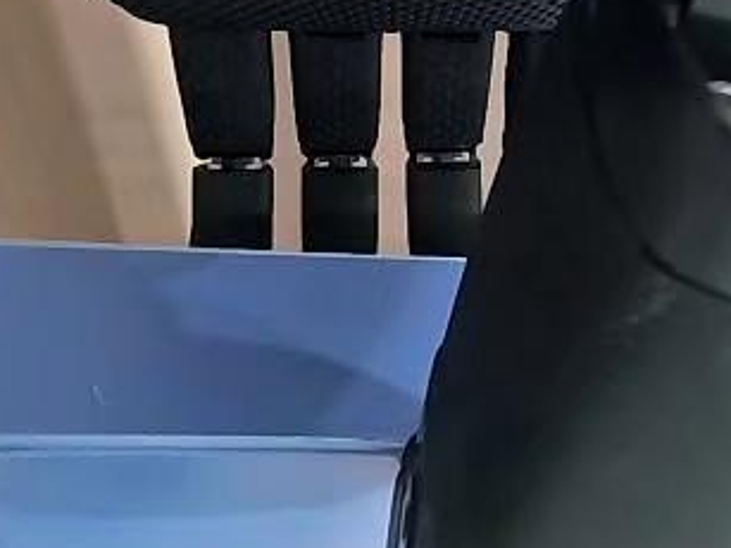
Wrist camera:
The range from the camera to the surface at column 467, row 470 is 3.6 in.
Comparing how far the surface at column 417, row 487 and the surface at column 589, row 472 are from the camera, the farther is the surface at column 417, row 487.
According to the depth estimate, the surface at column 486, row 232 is 3.2 in from the camera.
